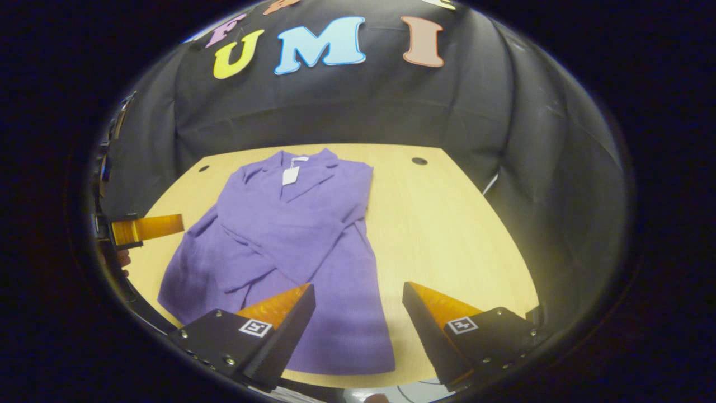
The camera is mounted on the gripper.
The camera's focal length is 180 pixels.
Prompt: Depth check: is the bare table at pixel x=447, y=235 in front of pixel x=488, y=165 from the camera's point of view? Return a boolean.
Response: True

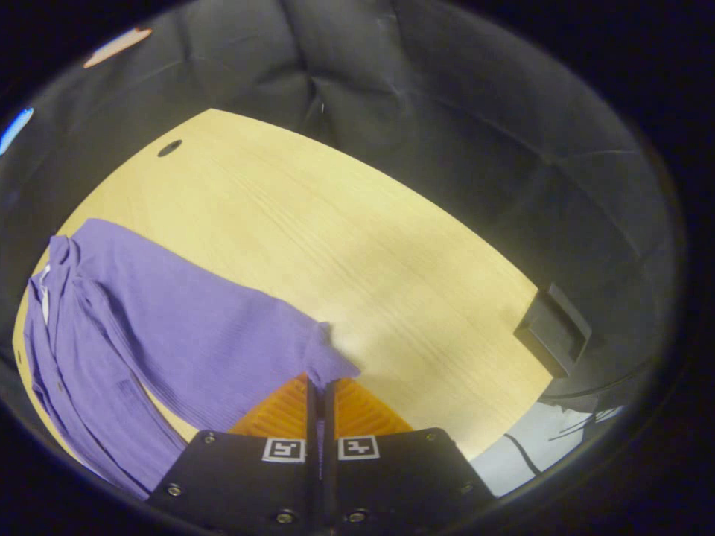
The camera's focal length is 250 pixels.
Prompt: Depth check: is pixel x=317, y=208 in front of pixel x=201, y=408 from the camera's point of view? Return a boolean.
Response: False

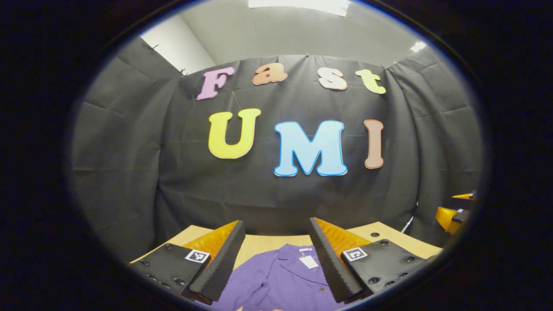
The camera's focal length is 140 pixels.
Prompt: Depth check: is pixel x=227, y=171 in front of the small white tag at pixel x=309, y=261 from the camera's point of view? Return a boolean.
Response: False

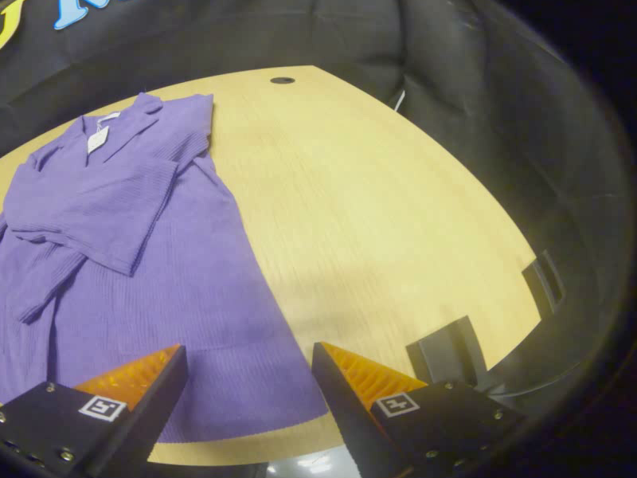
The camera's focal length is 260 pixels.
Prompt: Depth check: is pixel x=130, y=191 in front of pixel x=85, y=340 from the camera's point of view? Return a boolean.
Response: False

